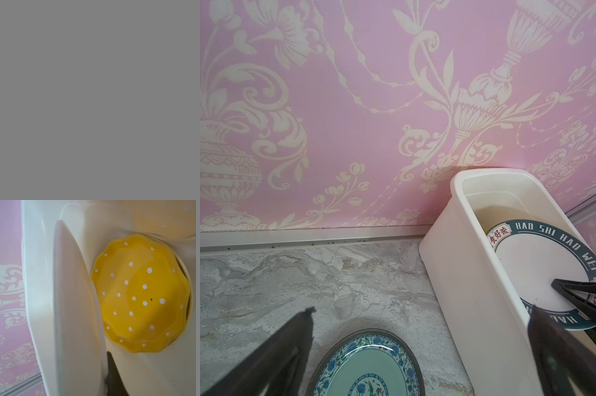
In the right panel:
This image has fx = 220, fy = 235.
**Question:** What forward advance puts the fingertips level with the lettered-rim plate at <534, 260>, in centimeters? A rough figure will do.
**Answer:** 21 centimeters

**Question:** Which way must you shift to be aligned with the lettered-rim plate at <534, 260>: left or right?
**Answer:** right

